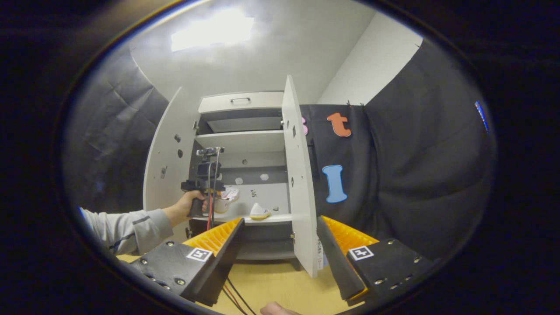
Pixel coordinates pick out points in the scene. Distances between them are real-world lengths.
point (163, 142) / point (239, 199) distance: 59.1 cm
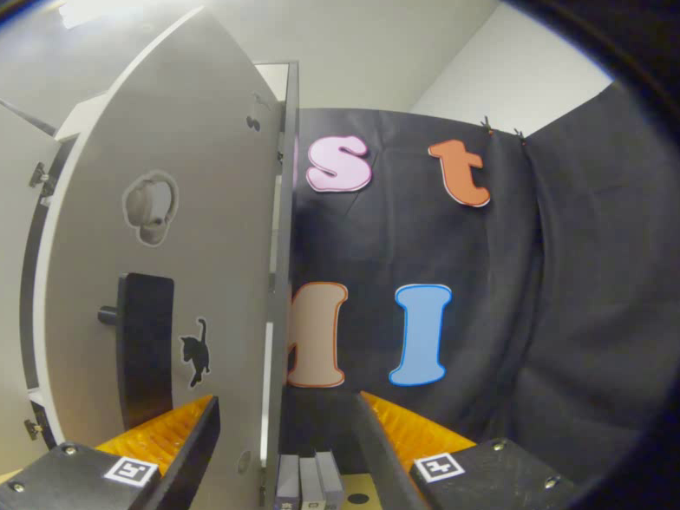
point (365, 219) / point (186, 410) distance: 73.6 cm
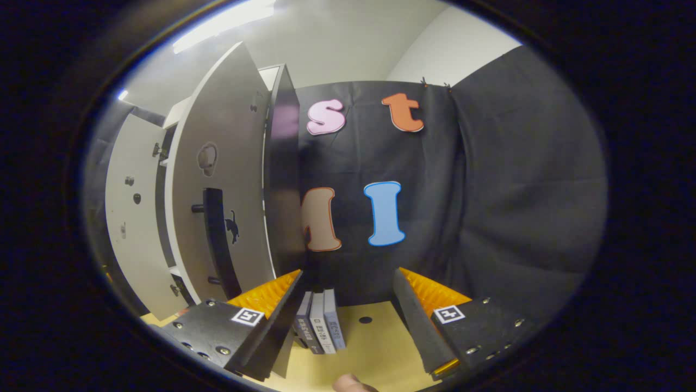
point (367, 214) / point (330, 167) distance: 29.2 cm
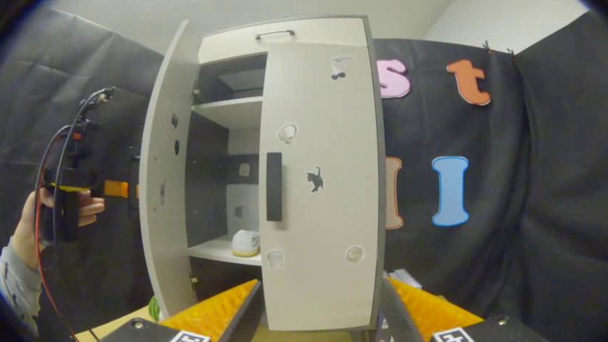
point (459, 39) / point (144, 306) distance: 279.6 cm
